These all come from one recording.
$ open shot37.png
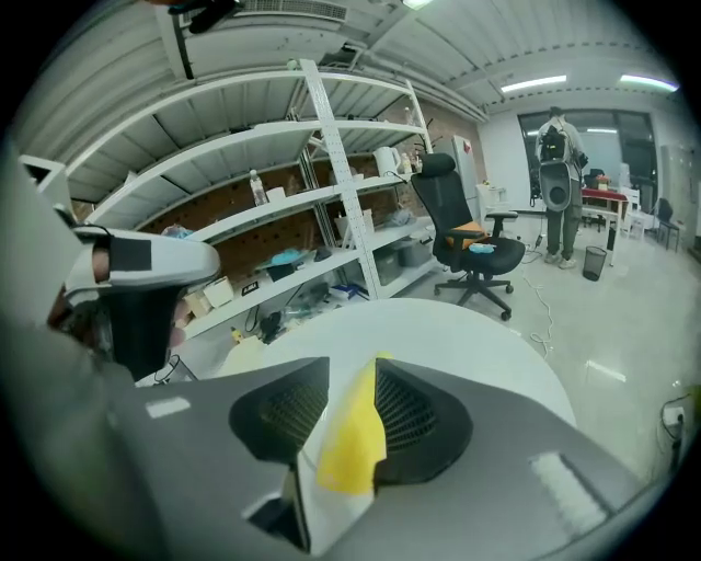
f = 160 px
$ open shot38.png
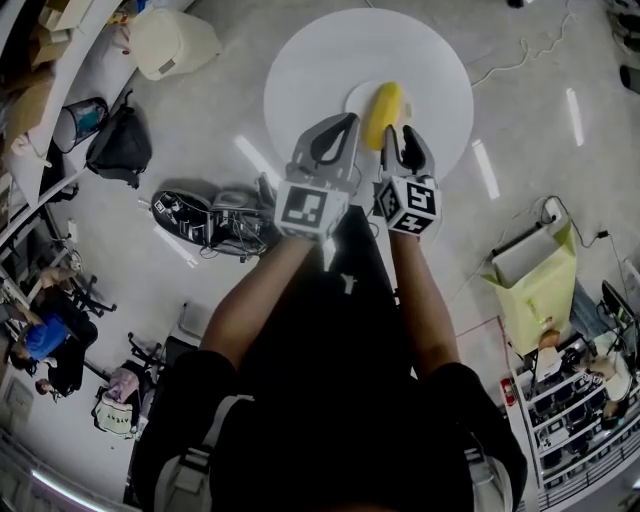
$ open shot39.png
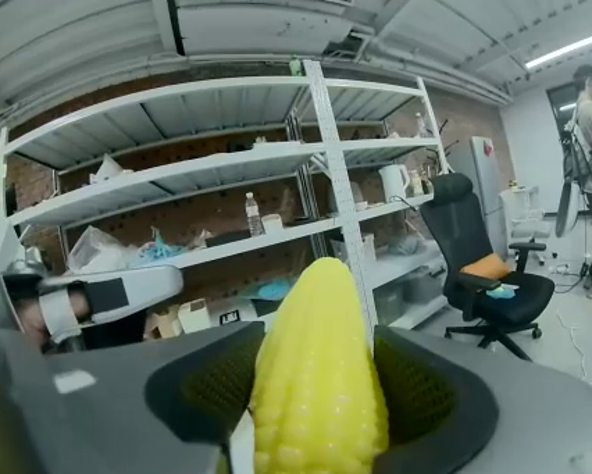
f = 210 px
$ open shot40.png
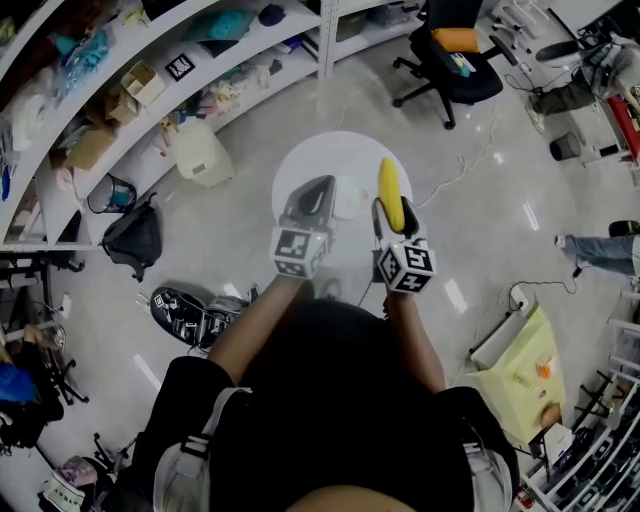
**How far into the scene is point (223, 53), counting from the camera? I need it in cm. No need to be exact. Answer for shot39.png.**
133 cm.

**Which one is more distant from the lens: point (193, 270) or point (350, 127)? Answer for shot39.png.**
That would be point (350, 127).

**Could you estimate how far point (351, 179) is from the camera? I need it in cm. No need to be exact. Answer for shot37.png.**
Roughly 91 cm.

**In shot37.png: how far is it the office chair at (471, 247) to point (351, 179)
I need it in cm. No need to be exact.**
Best guess: 87 cm.

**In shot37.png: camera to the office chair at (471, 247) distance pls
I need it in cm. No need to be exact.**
Its depth is about 91 cm.

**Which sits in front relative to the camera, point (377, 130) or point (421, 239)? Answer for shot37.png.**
Point (377, 130) is nearer the lens.

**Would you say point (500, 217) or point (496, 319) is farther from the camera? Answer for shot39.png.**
Point (500, 217), I'd say.

